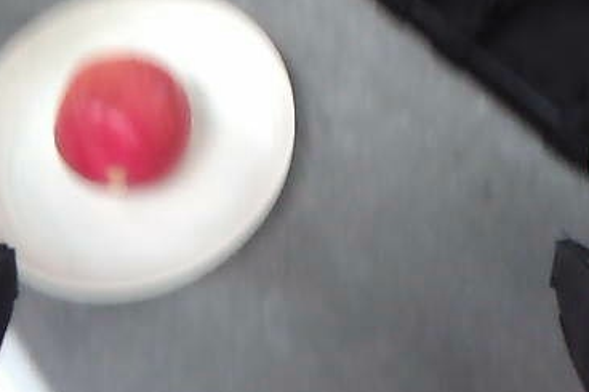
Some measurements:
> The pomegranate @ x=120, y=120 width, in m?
roughly 0.07 m
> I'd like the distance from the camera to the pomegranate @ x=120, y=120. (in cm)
roughly 39 cm
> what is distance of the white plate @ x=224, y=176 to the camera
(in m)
roughly 0.44 m
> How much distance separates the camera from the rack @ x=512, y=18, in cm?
roughly 48 cm
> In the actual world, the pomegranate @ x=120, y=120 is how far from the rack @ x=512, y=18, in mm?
roughly 267 mm
